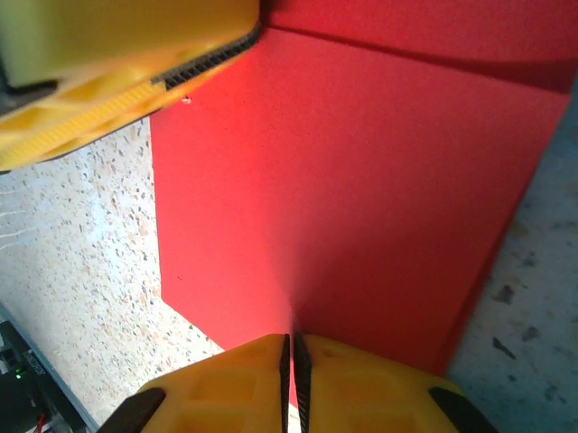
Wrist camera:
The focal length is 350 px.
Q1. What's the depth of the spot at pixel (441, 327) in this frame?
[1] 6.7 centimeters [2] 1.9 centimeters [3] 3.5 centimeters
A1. [1] 6.7 centimeters

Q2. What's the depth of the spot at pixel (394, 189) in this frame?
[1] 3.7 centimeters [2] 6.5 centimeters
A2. [2] 6.5 centimeters

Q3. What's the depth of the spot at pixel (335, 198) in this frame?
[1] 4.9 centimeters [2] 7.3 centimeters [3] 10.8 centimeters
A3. [2] 7.3 centimeters

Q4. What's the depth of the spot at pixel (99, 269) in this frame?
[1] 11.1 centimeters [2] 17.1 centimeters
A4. [2] 17.1 centimeters

